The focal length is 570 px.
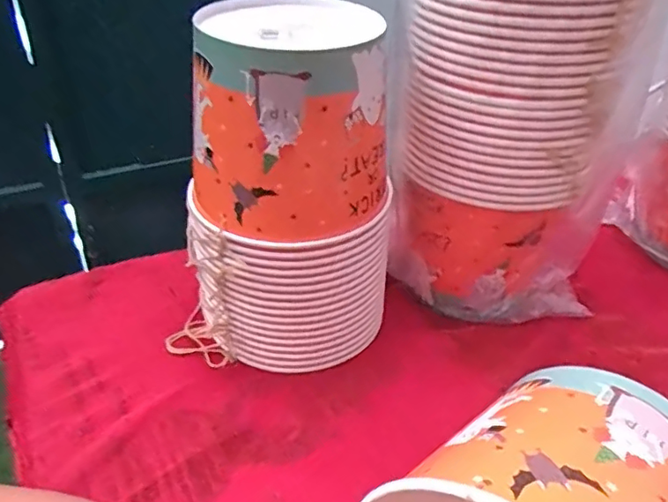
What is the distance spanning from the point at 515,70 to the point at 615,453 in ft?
0.861

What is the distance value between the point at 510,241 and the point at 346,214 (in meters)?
0.152

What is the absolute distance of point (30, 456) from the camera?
415 mm

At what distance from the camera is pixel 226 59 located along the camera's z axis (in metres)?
0.353

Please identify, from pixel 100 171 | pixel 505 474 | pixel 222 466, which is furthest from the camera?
pixel 100 171

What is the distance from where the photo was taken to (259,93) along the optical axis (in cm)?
35.5

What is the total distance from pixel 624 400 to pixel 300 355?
25.5cm

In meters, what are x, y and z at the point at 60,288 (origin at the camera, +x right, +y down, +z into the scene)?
(-0.269, 0.037, 0.559)

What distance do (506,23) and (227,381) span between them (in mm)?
339

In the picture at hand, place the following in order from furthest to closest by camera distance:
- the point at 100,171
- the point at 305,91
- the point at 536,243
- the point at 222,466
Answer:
1. the point at 100,171
2. the point at 536,243
3. the point at 222,466
4. the point at 305,91

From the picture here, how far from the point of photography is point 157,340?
49.7cm

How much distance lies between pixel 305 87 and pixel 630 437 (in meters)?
0.259

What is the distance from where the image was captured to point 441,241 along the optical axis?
496mm

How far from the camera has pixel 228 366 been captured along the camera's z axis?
1.564 feet

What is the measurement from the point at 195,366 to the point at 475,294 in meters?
0.254

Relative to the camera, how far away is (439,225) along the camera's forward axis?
0.493 meters

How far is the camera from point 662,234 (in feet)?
1.961

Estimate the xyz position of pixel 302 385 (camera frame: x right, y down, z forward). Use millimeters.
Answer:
(-25, 109, 462)

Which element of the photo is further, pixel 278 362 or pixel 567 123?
pixel 278 362

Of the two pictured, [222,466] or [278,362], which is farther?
[278,362]

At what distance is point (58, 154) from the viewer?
5.156ft

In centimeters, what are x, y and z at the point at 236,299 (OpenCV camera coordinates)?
(-7.7, 3.8, 45.0)

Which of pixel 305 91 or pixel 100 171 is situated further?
pixel 100 171
